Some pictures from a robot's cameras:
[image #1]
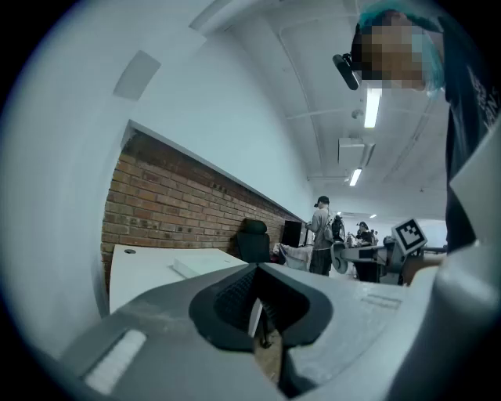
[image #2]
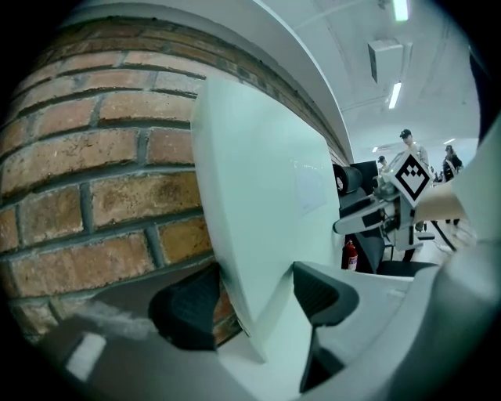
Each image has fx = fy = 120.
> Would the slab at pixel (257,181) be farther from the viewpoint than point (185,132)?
no
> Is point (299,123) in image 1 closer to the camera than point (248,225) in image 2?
no
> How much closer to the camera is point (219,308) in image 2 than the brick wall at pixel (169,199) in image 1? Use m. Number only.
0.56
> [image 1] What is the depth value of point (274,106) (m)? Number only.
1.53
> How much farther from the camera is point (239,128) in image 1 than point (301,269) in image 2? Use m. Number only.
0.91
